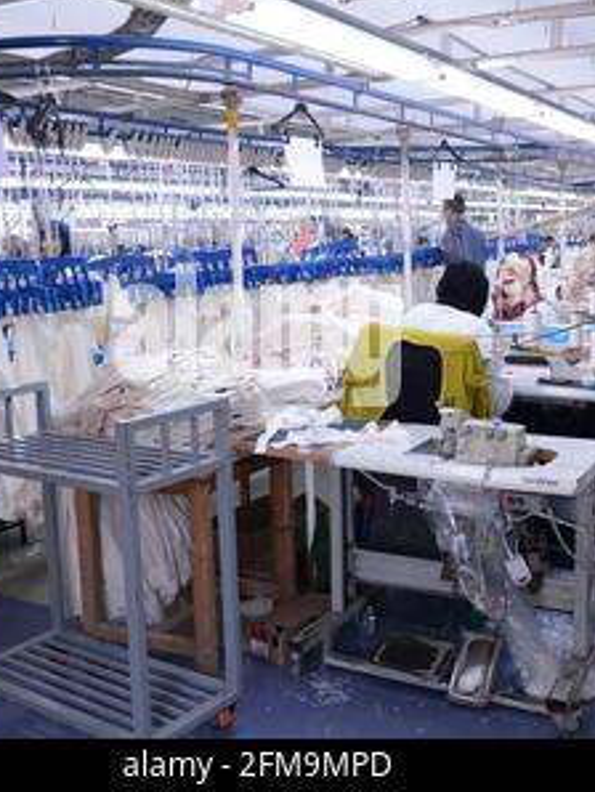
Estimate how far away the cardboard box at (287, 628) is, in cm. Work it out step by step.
Endpoints: (247, 646), (329, 607)
True span ~ 29.0 cm
Apparent span = sqrt((329 - 247)**2 + (646 - 607)**2) = 91 px
Focal length ~ 900 px
Distance = focal length * true span / apparent span = 900 * 29.0 / 91 = 286.8 cm
